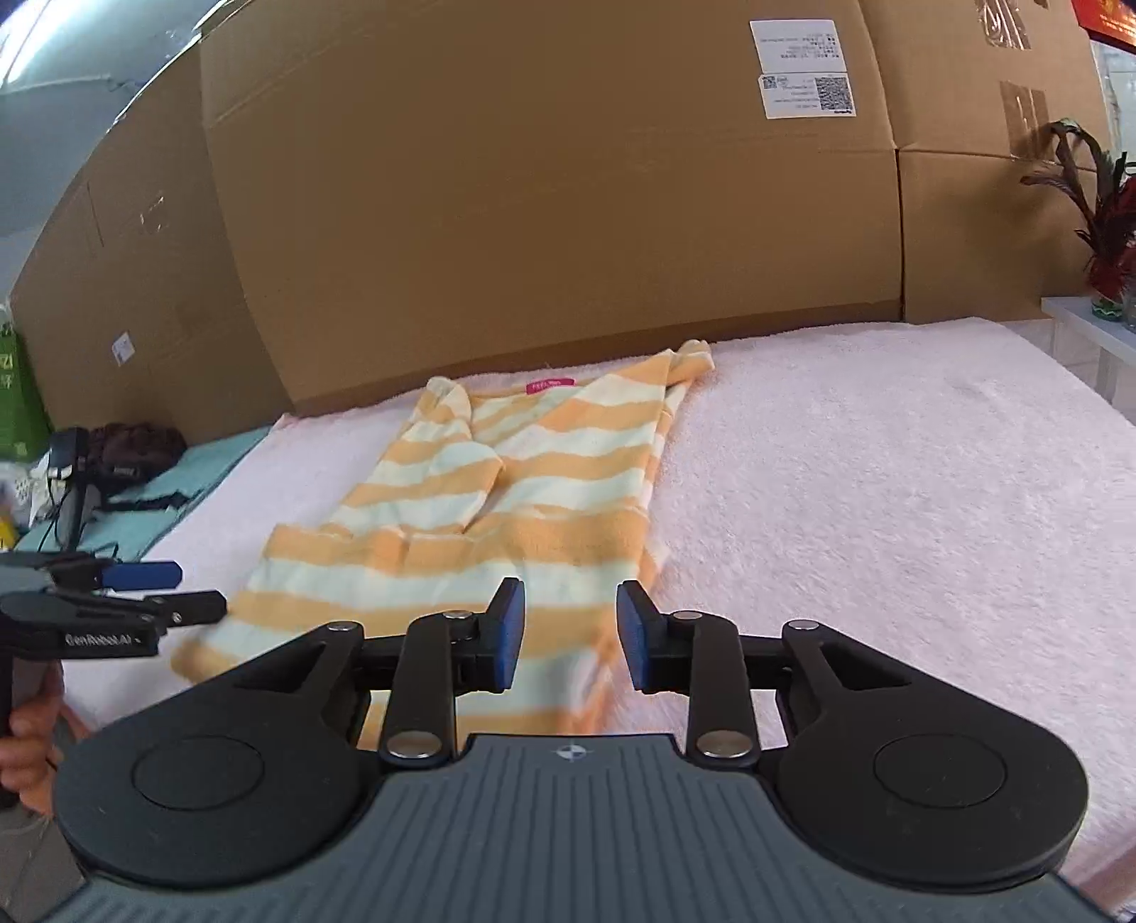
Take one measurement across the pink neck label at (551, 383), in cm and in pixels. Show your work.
Real size ≈ 4.0 cm
Edge pixels: (526, 389), (573, 379)
Size in the image = √((573 - 526)² + (389 - 379)²) = 48 px
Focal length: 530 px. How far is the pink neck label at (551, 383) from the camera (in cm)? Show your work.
Distance = focal length × real size / size in the image = 530 × 4.0 / 48 = 44.2 cm
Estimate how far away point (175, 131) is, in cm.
42.0
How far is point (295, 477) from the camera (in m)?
0.427
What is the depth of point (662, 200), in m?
0.387
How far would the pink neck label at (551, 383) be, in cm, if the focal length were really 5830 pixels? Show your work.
Distance = focal length × real size / size in the image = 5830 × 4.0 / 48 = 485.8 cm
